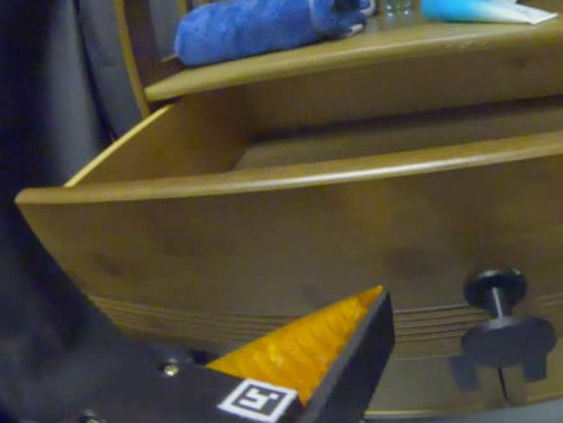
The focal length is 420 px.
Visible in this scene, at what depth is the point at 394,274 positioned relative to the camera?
17.4 cm

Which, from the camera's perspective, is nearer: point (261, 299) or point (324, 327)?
point (324, 327)

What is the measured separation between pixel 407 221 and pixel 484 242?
3.3cm

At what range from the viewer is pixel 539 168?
12.6 centimetres

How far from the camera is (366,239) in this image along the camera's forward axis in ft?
0.545

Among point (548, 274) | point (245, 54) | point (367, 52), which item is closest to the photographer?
point (548, 274)

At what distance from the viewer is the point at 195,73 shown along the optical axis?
15.14 inches

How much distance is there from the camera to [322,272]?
18.5 centimetres

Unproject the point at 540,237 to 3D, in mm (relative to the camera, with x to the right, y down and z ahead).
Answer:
(99, 15, 143)

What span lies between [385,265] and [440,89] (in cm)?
31.9

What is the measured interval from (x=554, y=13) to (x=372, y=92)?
0.215 metres

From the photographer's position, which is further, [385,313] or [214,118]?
[214,118]

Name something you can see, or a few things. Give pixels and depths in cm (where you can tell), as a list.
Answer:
- drawer knob (501,326)
- rolled blue towel (262,20): 34.1 cm

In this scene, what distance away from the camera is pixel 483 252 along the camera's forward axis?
0.508 feet

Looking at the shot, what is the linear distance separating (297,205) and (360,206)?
0.025 m

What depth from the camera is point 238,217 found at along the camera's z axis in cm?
17.9

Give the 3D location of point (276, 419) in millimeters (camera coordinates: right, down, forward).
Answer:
(-8, 49, 81)

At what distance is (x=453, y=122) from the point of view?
39.2 centimetres
